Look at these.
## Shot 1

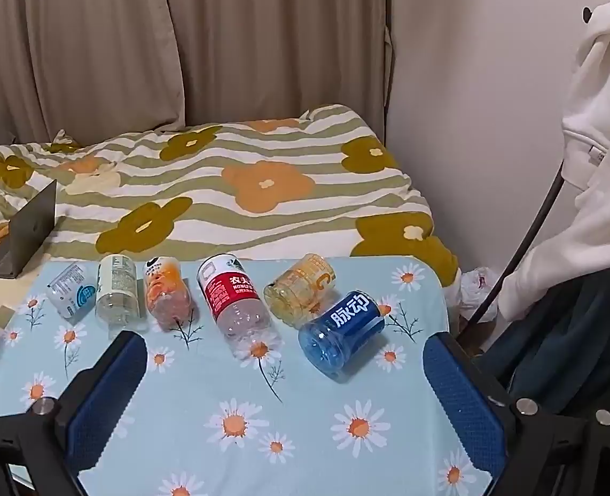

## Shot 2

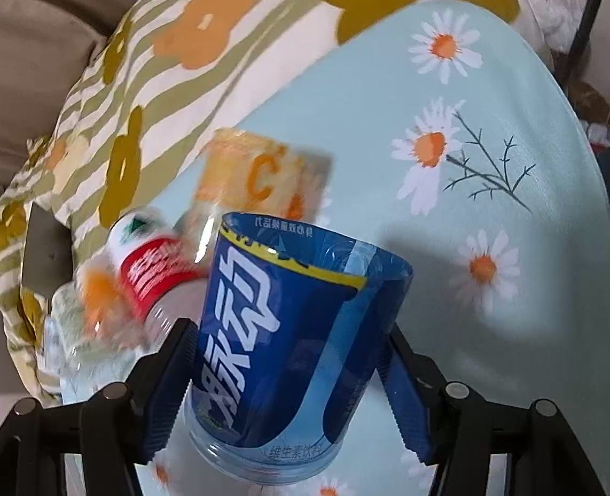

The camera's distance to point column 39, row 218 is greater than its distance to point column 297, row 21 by 397mm.
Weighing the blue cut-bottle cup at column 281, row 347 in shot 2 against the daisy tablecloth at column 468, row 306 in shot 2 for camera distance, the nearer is the blue cut-bottle cup.
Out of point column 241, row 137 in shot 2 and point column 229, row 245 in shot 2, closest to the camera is point column 229, row 245 in shot 2.
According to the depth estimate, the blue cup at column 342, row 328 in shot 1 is 348mm from the camera.
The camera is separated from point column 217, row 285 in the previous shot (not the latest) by 397mm.
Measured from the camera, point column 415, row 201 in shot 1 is 880mm away.
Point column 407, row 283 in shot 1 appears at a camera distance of 478mm.
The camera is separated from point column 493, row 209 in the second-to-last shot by 792mm.
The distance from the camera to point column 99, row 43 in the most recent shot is 903mm.
